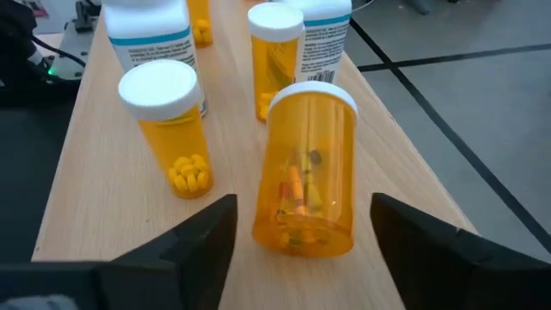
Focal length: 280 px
- The white cap at (159, 90) stays put; if you carried the small orange bottle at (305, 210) there, would you move it right or left across the image?
= left
- vertically in the picture, does the small orange bottle go down or up to reach the white cap at (159, 90)?
= up
